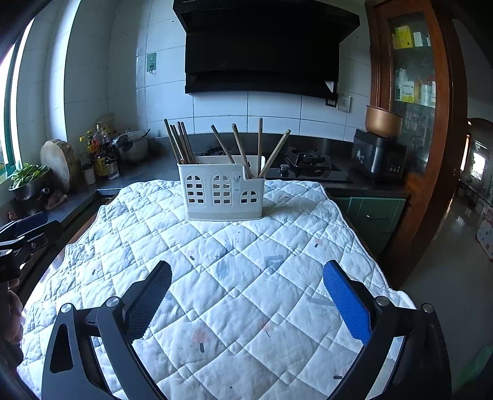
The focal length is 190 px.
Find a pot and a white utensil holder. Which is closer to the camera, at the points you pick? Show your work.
Pot: at (382, 122), depth ≈ 67.5 cm
White utensil holder: at (218, 192), depth ≈ 42.1 cm
Comparison: 42.1 < 67.5
Answer: white utensil holder
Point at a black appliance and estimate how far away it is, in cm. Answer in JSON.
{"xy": [379, 157], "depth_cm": 72.1}
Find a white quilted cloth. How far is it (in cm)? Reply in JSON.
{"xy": [247, 293], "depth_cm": 28.3}
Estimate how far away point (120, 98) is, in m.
0.91
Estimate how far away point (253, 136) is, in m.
1.09
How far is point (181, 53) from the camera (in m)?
0.81
